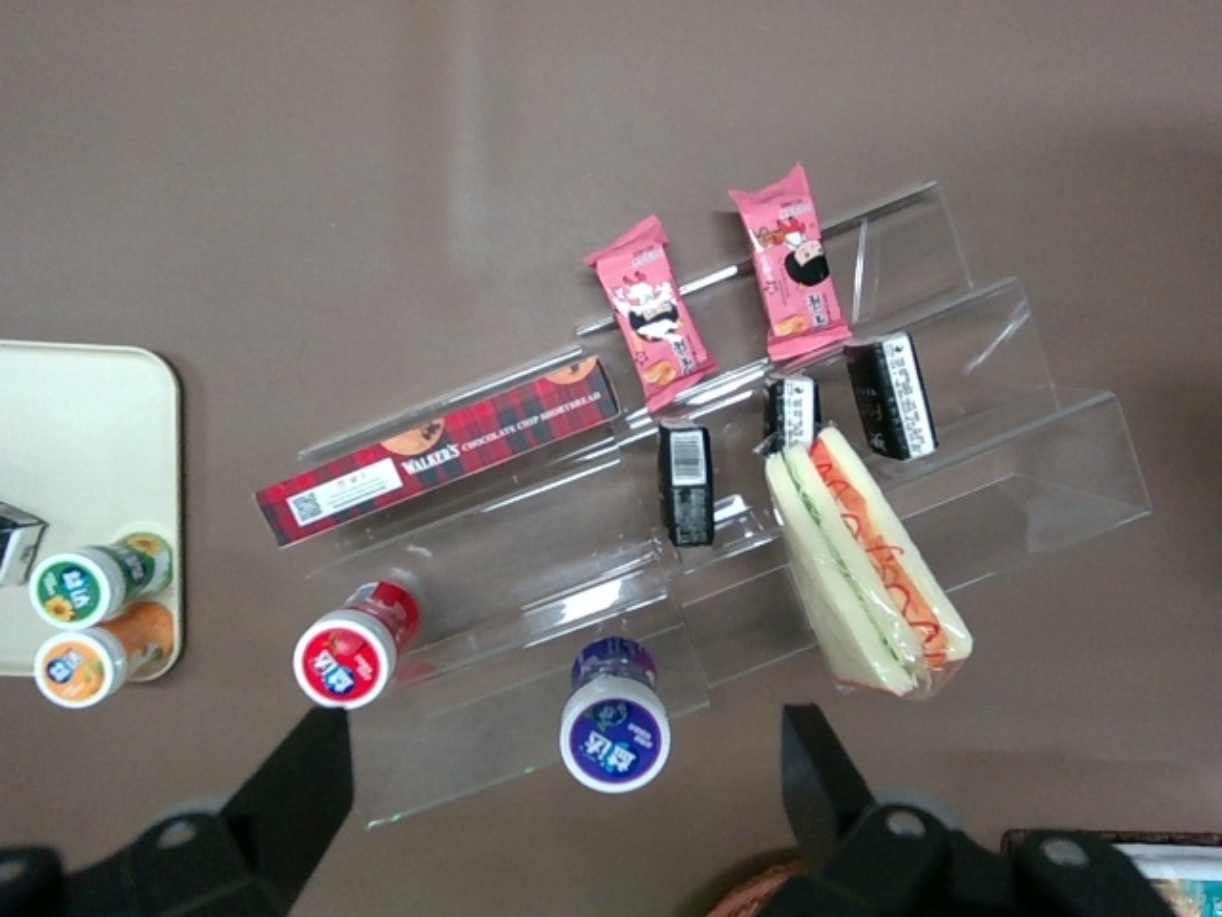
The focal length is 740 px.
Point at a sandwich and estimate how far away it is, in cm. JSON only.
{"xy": [888, 629], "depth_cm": 34.6}
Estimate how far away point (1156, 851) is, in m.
0.607
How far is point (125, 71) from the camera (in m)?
0.547
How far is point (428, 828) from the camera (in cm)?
60.9
